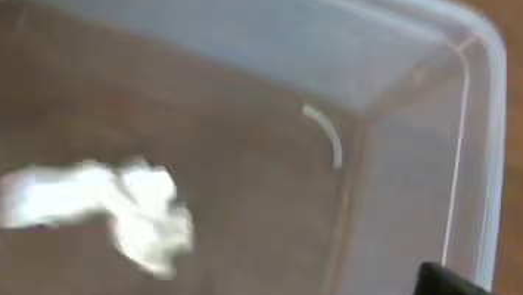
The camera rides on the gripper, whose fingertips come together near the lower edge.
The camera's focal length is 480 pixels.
What side-to-side motion aligns the claw with the crumpled white tissue?
A. right: 5.3 cm
B. left: 5.3 cm
=> B. left: 5.3 cm
Along the gripper's pointing direction, would the crumpled white tissue lie beyond a 20 cm advance?
A. Yes
B. No
=> B. No
